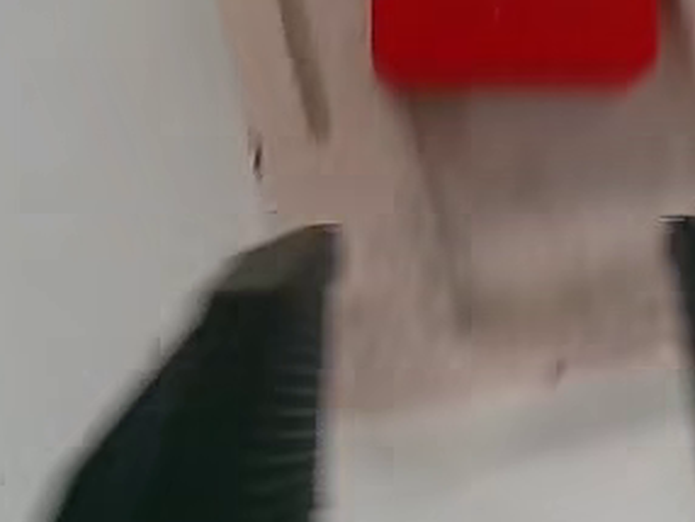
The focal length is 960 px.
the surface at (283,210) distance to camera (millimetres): 115
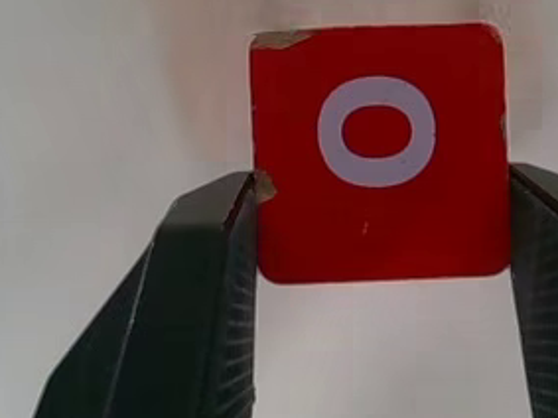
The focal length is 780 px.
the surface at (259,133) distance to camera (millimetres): 99
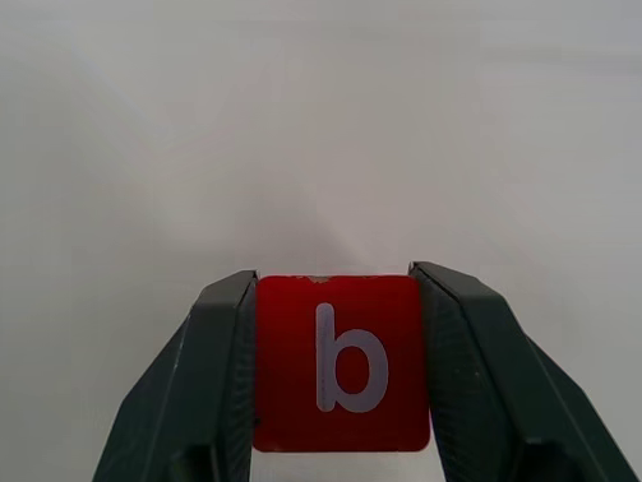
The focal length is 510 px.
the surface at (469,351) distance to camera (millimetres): 68
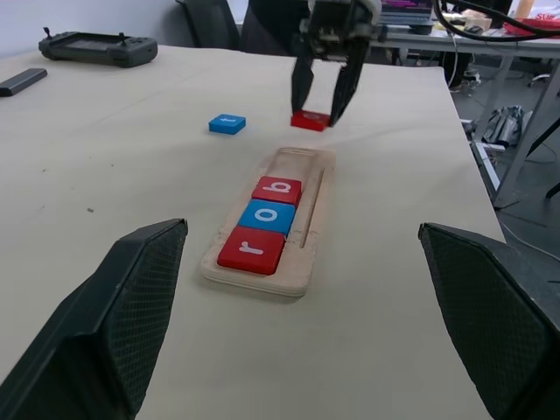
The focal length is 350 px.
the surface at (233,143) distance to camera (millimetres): 344
